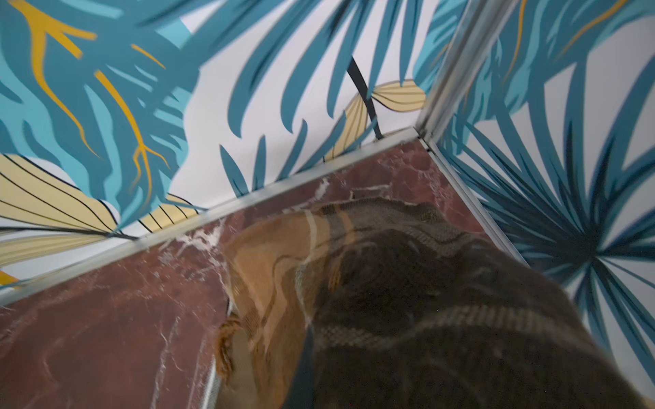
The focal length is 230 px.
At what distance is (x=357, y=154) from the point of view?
400mm

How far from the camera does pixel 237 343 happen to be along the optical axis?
0.243 meters

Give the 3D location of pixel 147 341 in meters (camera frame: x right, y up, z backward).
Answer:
(-0.219, -0.163, -0.288)

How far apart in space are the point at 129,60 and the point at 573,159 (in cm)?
45.1

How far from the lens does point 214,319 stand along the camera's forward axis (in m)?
0.296

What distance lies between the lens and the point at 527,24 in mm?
255

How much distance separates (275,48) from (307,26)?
3.6 cm

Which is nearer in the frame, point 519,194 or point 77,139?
point 77,139

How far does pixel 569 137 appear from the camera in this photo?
0.254 m

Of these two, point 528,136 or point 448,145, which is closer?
point 528,136

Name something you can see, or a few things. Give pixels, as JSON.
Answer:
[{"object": "brown plaid blanket", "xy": [407, 300]}]

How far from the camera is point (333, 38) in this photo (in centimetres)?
24.4

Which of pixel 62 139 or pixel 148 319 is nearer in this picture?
pixel 62 139

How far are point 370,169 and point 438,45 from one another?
0.180m

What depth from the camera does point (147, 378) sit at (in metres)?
0.272

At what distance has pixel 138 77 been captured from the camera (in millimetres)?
200

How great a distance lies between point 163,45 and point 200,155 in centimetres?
12.3

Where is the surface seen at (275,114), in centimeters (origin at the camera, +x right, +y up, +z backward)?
(-5.8, 10.2, -29.0)
